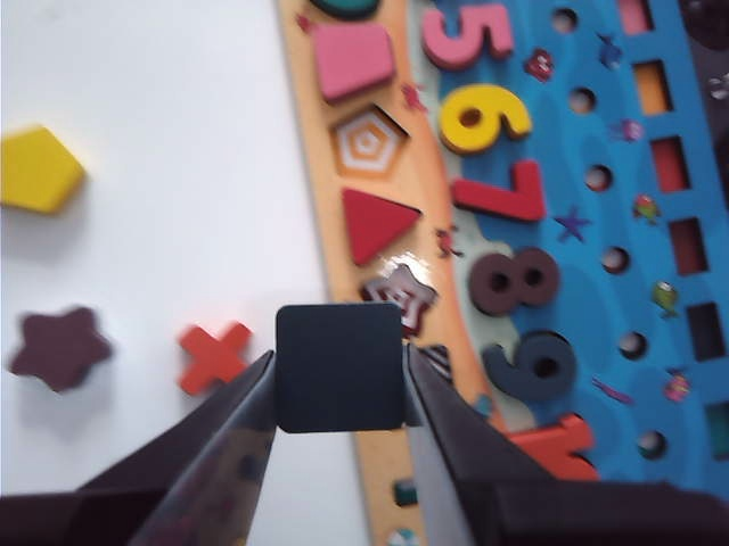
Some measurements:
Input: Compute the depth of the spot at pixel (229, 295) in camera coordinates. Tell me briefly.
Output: Roughly 22.4 cm from the viewpoint.
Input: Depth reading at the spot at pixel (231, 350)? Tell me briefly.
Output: It's roughly 21.3 cm from the lens.
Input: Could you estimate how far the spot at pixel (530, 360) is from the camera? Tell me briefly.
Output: The depth is 22.1 cm.
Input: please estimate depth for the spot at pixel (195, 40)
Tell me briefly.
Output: About 23.1 cm.
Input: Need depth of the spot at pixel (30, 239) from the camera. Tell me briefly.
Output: Looks like 20.9 cm.
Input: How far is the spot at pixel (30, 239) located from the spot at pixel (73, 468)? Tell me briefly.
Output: I'd say 9.3 cm.
